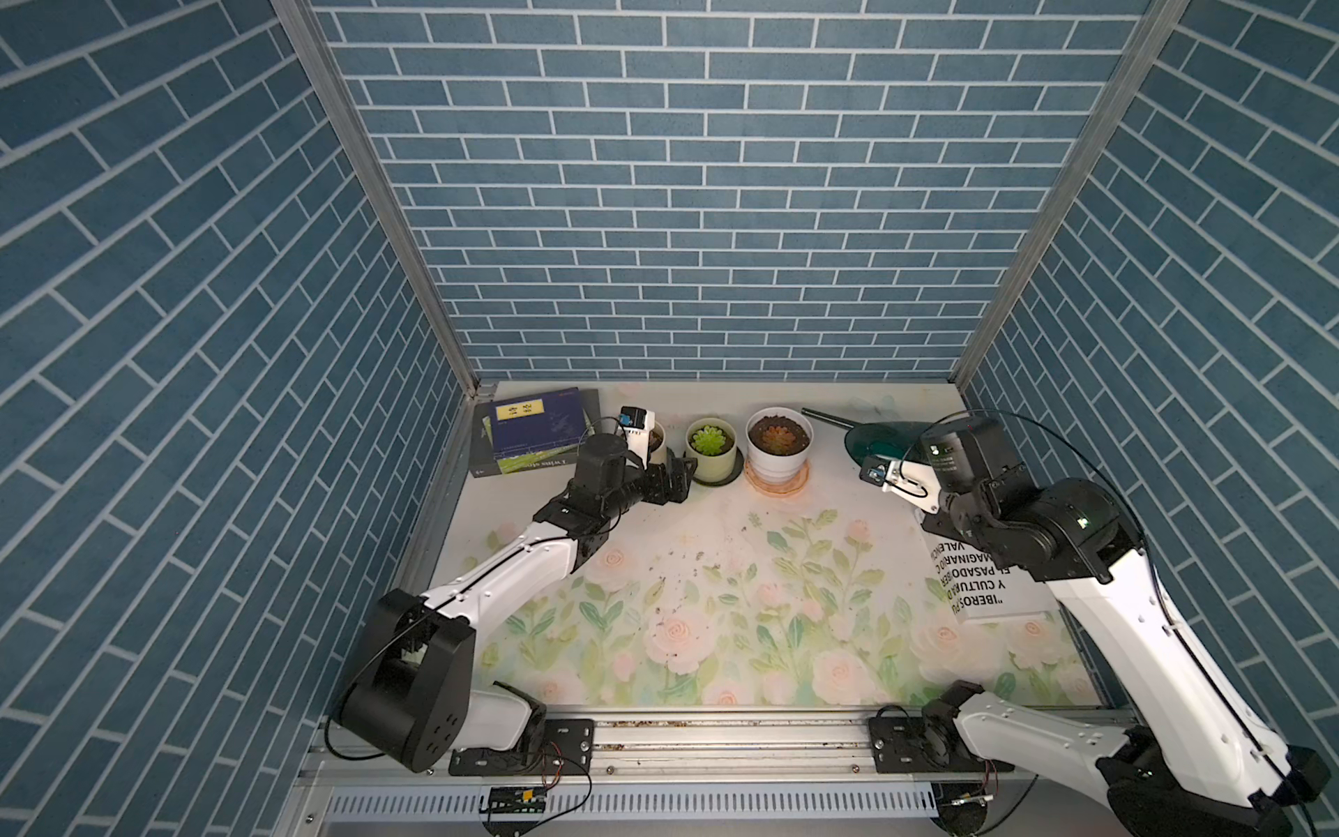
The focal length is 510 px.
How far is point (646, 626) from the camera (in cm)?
87.0
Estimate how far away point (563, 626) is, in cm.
87.0
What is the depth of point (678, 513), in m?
1.010
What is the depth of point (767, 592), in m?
0.910
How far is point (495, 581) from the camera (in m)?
0.505
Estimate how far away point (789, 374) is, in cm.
127.0
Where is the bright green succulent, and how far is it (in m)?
(709, 439), 1.007 m
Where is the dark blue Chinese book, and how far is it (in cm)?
(524, 425), 105.0 cm
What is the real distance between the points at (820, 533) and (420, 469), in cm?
82.2
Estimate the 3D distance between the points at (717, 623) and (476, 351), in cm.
82.4
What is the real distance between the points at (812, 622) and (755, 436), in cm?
35.0
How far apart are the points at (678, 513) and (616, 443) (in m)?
0.368
